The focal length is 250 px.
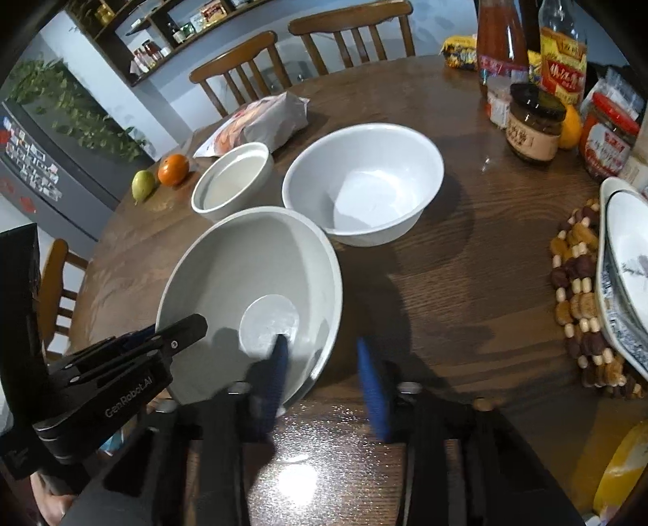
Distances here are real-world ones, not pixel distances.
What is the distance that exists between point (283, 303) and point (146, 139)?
4.975 feet

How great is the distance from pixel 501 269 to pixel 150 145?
163.3 cm

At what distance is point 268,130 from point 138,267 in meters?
0.276

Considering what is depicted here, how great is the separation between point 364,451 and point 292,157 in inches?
11.77

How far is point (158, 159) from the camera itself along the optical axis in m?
1.155

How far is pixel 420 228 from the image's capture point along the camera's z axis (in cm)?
17.7

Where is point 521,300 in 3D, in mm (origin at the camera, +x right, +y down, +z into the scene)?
(134, 16, 128)

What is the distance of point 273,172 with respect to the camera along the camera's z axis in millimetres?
191

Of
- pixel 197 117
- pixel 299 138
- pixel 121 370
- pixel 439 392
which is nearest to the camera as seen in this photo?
pixel 121 370

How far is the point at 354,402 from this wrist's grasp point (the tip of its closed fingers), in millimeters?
49

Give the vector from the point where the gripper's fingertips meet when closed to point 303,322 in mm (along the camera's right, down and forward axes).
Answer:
(-14, -5, 38)

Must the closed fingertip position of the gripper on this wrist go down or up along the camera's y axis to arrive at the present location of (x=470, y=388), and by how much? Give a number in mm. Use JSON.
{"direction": "down", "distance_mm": 31}

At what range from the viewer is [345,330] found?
0.166m

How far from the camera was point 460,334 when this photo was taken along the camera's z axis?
5.39 inches

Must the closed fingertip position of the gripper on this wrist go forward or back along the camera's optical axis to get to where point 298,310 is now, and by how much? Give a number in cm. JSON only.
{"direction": "forward", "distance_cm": 4.5}

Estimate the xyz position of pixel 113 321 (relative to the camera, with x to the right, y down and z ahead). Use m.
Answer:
(-0.326, 0.070, 0.286)

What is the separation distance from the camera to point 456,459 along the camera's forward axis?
104mm

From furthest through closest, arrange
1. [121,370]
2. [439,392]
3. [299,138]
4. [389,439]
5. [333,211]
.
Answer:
[299,138] → [333,211] → [439,392] → [121,370] → [389,439]

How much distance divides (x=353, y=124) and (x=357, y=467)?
34.1 cm

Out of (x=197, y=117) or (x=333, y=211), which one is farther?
(x=197, y=117)

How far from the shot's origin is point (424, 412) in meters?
0.063

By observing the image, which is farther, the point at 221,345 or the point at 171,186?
the point at 171,186

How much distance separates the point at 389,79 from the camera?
30.7 centimetres

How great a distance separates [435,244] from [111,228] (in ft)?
2.368

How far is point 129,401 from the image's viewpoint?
0.236 feet

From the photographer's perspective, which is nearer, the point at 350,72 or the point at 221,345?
the point at 221,345

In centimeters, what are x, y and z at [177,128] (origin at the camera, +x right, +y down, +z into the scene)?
(-83.8, -86.5, 108.2)
